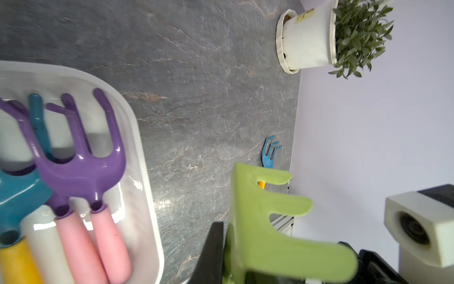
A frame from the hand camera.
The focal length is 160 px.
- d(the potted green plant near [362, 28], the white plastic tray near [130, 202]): 0.560 m
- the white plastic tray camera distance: 0.209 m
